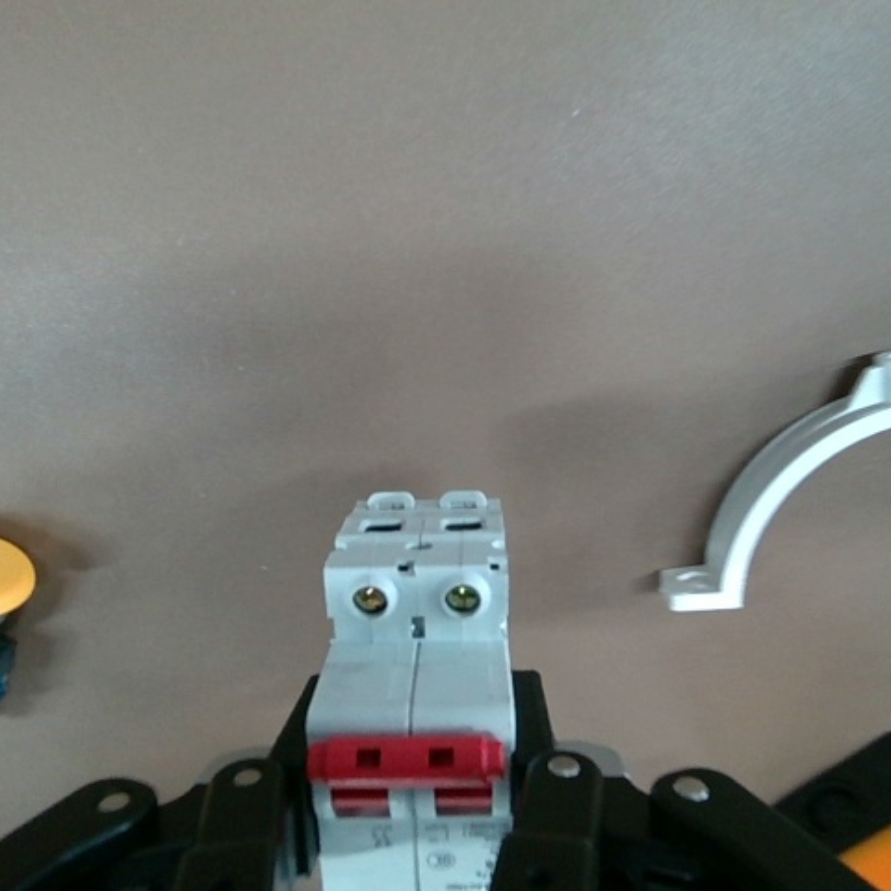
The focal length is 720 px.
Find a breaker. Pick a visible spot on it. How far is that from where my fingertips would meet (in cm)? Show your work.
Where the fingertips would meet: pixel (422, 710), depth: about 16.4 cm
Breaker: pixel (411, 723), depth: about 12.1 cm
Forward = object depth - fingertip depth = 12.1 - 16.4 = -4.3 cm
Right of the fingertips: about 0.1 cm
Down from the fingertips: about -1.3 cm
Distance = sqrt(forward^2 + right^2 + down^2) = sqrt((-4.3)^2 + 0.1^2 + (-1.3)^2) = 4.5 cm
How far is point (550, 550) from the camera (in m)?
0.24
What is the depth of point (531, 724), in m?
0.13
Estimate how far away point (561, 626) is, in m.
0.25
